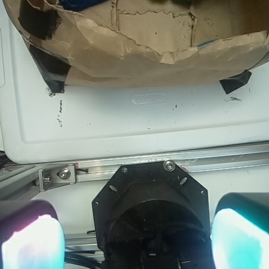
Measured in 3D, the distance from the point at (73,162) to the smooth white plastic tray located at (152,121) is 12 cm.
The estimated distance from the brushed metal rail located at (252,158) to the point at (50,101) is 29 cm.
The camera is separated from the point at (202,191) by 27 cm.
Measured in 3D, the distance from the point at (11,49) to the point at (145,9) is 20 cm.
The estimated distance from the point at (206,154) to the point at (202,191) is 5 cm.
